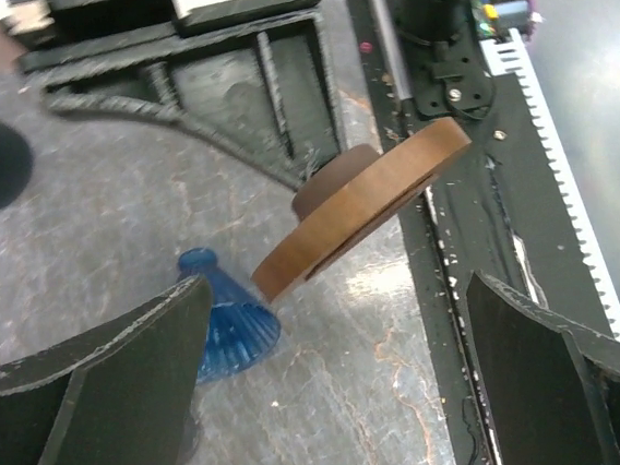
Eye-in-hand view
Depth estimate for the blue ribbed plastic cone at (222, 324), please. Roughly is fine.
38 centimetres.
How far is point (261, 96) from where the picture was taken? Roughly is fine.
18 centimetres.
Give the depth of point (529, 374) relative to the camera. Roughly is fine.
10 centimetres.
